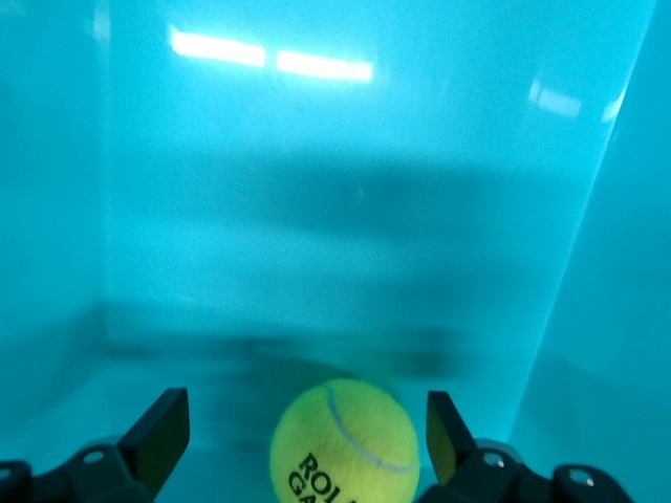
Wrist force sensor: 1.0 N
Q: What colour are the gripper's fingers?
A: The gripper's fingers are black.
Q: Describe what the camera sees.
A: The camera looks into a shiny blue container with smooth walls and bright light reflections. A yellow-green tennis ball sits at the bottom of the view, between two black gripper fingers.
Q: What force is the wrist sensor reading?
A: 1.0 N
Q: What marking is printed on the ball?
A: It has dark lettering that is partly cut off, with "ROL" on the top line and "GA" starting the line below.
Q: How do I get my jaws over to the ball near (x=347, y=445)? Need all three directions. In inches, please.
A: right 0.6 in, down 0.9 in, forward 0.2 in
